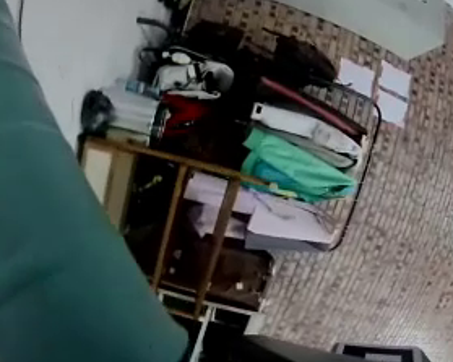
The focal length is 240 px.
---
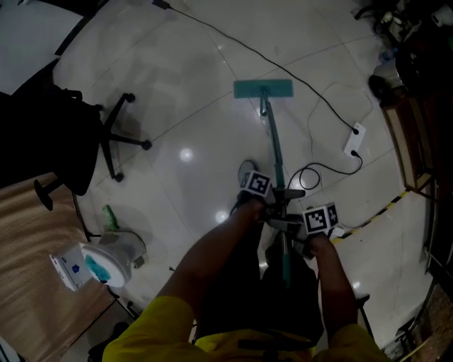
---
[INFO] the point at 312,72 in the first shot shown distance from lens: 1.51 m
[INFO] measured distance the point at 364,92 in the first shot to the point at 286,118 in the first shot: 1.04 m
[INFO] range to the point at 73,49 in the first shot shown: 0.75 m
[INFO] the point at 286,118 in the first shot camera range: 1.30 m
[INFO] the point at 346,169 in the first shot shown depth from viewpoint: 1.40 m
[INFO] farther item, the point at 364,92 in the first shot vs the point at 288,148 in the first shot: The point at 364,92 in the first shot
